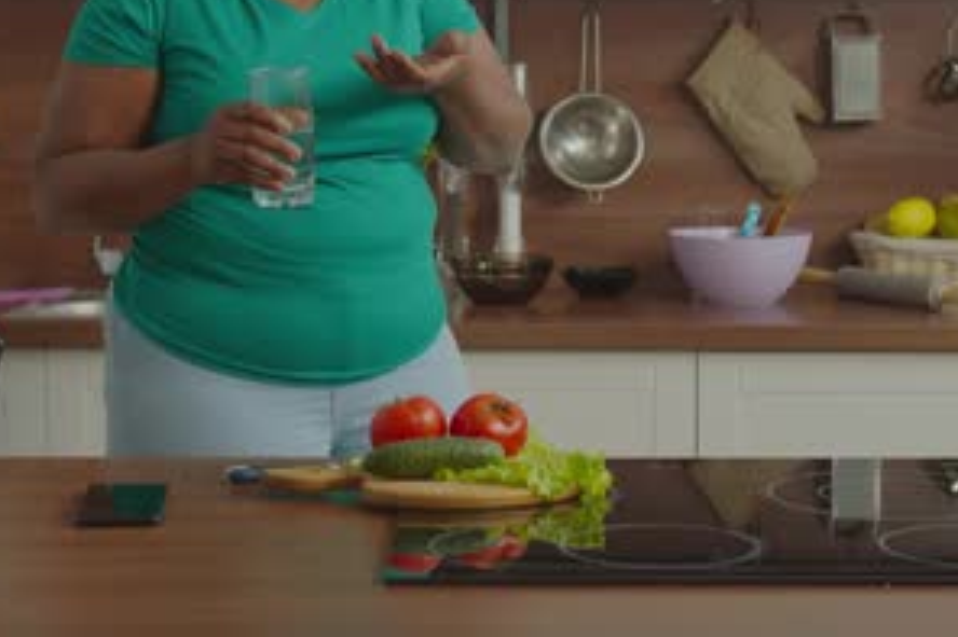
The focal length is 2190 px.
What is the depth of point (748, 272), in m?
3.678
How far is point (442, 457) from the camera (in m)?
2.025
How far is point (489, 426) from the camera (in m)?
2.086
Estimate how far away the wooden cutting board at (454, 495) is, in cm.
198.4
